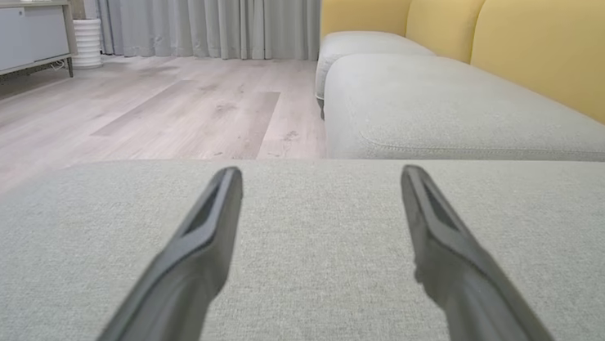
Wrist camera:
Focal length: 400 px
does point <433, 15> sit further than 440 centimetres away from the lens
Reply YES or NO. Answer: NO.
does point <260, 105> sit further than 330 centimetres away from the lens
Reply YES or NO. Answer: NO.
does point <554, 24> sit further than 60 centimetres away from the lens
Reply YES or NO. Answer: YES.
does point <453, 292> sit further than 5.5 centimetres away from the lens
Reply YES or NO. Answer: YES.
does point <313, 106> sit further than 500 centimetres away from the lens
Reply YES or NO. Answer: NO.
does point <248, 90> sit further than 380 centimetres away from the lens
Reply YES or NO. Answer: NO.
